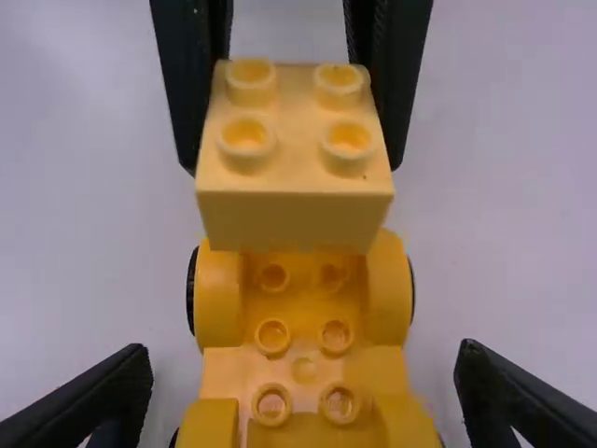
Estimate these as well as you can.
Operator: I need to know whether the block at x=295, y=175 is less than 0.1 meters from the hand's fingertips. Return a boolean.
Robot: true
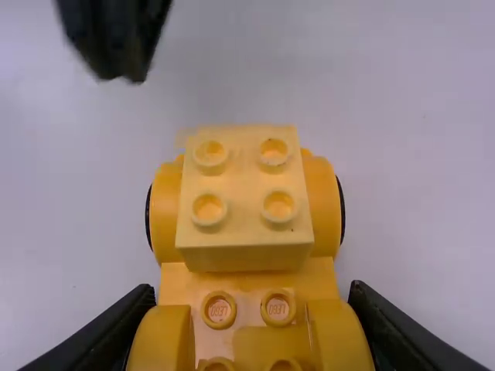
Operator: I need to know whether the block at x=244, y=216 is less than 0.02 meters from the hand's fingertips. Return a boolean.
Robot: false
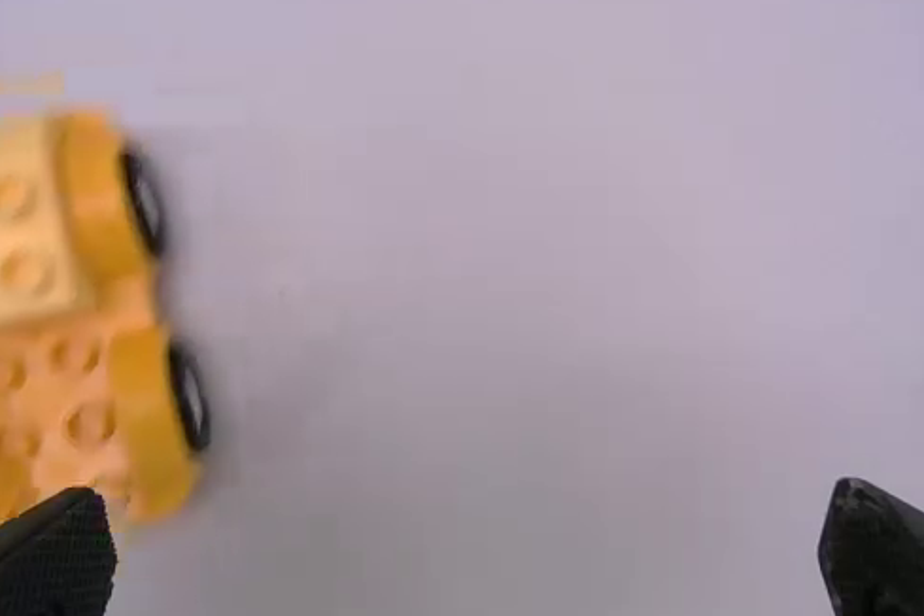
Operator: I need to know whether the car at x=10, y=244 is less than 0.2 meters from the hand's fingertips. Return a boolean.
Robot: true
